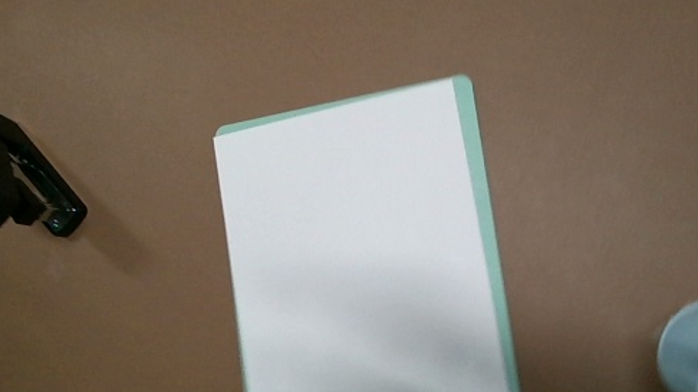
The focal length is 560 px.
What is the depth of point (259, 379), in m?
0.47
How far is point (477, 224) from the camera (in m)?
0.43
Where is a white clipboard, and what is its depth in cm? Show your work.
Pixel: (378, 342)
Edges: (235, 307), (502, 274)
Size in the image = √((502 - 235)² + (307 - 274)²) = 269 px
Physical size ≈ 22.3 cm
Distance from the camera = focal length · physical size / size in the image = 560 · 22.3 / 269 = 46.4 cm
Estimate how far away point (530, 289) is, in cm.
41.7
